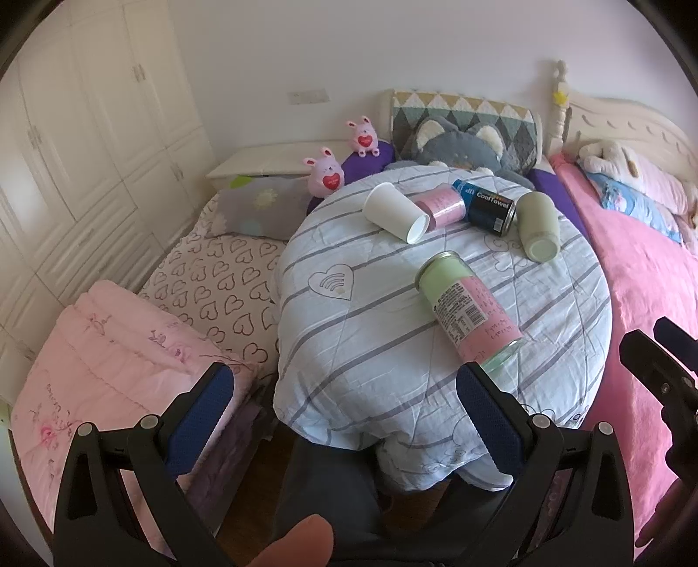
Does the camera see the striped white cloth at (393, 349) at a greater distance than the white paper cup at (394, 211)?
No.
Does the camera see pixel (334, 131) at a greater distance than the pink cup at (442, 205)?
Yes.
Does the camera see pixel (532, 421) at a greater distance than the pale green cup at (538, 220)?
No.
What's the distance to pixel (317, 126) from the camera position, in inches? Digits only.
54.7
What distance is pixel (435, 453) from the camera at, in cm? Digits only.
25.0
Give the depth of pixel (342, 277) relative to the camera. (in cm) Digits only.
37.1
